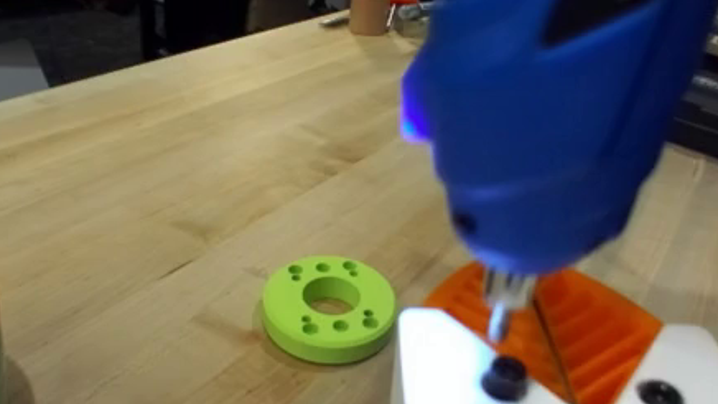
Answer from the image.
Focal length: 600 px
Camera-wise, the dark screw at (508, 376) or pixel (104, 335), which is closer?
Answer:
Looks like the dark screw at (508, 376).
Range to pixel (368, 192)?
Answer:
Its depth is about 20.4 inches.
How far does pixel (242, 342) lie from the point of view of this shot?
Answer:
Maybe 14.3 inches.
